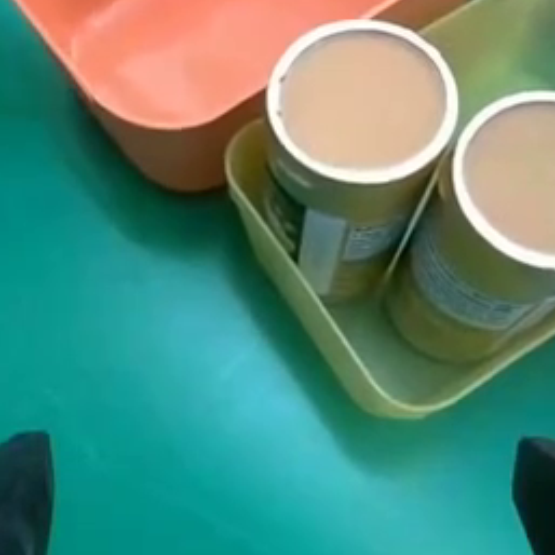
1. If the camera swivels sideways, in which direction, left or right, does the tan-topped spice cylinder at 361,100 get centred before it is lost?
right
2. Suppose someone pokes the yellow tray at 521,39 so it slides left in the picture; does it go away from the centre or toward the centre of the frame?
toward the centre
